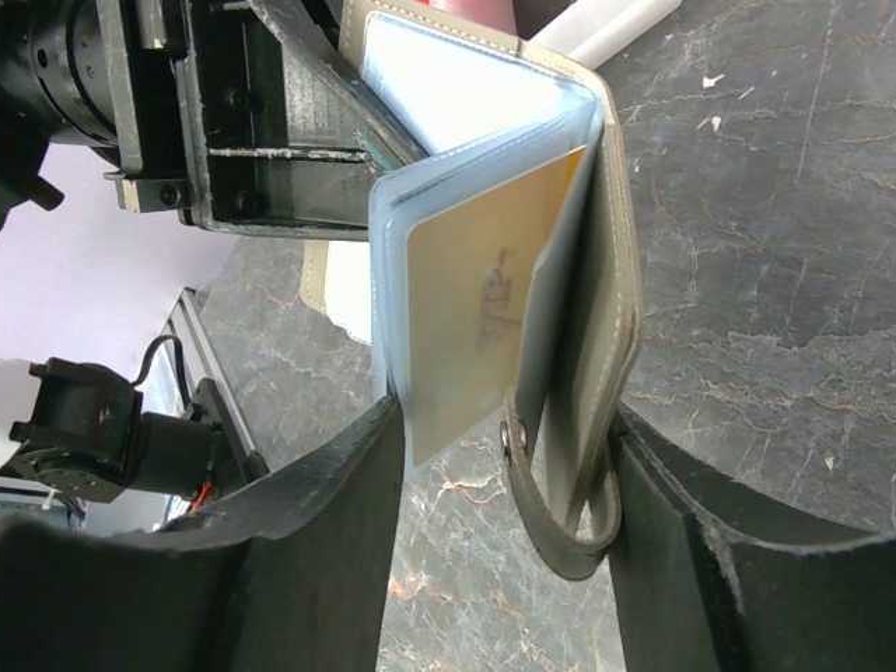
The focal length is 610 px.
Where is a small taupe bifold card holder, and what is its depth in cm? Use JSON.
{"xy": [501, 230], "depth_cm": 12.6}
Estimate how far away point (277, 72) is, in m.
0.174
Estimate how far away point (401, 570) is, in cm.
32.7
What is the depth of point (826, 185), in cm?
23.2
